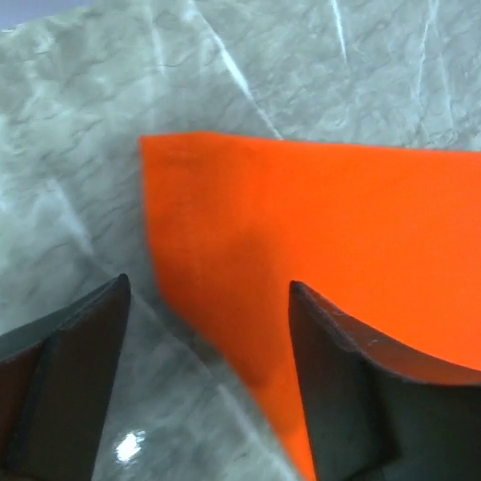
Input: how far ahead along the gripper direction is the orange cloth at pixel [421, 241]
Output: 6.0 centimetres
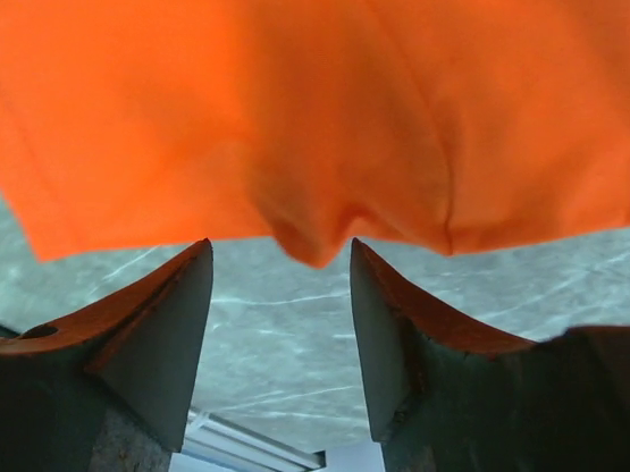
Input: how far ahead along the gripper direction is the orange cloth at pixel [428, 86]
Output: 4.2 centimetres
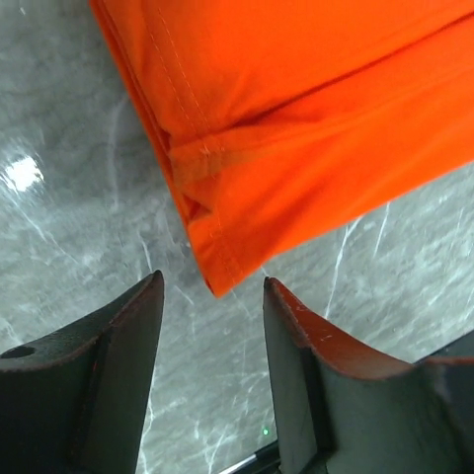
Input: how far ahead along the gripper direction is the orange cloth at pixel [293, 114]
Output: 6.6 centimetres
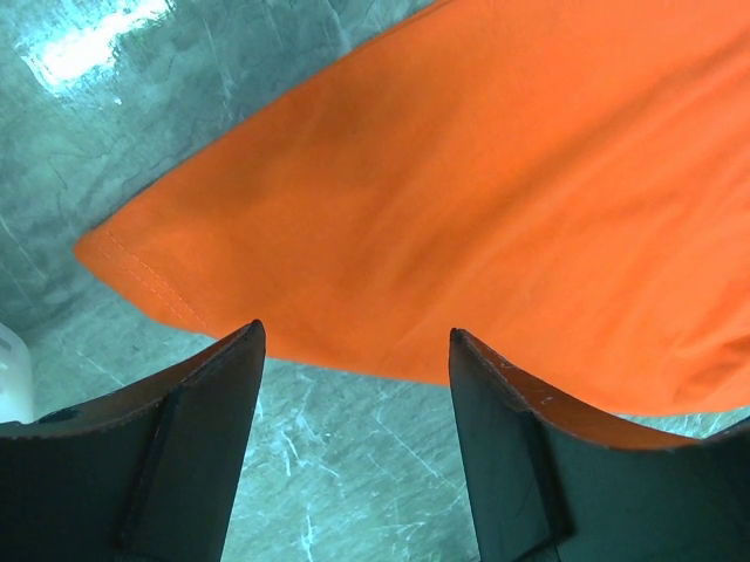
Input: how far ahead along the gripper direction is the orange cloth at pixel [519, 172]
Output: 9.9 centimetres
